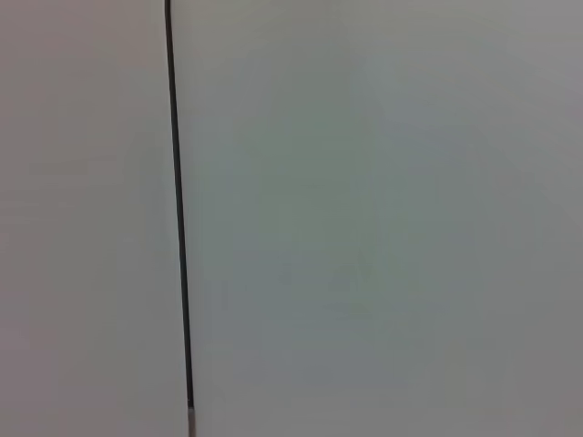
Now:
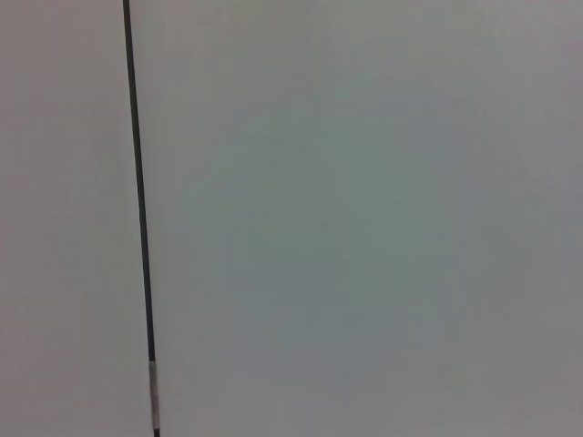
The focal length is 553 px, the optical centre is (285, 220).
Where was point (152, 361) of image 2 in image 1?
[191, 408]
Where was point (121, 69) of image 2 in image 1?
[165, 120]
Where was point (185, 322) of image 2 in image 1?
[223, 368]
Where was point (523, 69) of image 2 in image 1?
[561, 116]
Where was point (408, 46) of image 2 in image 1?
[445, 95]
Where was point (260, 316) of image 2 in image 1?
[299, 363]
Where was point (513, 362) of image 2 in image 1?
[557, 413]
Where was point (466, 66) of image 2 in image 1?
[504, 113]
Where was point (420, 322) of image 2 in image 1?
[461, 371]
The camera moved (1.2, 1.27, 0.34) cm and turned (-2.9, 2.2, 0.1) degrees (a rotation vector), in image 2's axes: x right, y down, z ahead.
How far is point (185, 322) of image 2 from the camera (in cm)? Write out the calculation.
Match in image 1: (223, 368)
Lens distortion: small
Corrected for the turn = (223, 368) rotated by (2.9, -2.2, -0.1) degrees = (203, 339)
Shift in x = 203 - 185 = 18 px
Pixels from centre = 203 - 285 = -82 px
Depth = (focal length * move right - pixels from centre * move ahead) / shift = (553 * 1.2 - (-82) * 0.34) / 18 = (663.6 - (-27.88)) / 18 = 691.48 / 18 = 38.4 cm
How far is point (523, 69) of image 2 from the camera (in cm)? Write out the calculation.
Match in image 1: (561, 116)
Lens distortion: small
Corrected for the turn = (561, 116) rotated by (2.9, -2.2, -0.1) degrees = (538, 88)
Shift in y = 88 - 69 = 19 px
Pixels from centre = 88 - 220 = -132 px
Depth = (focal length * move down - pixels from centre * move ahead) / shift = (553 * 1.27 - (-132) * 0.34) / 19 = (702.31 - (-44.88)) / 19 = 747.19 / 19 = 39.3 cm
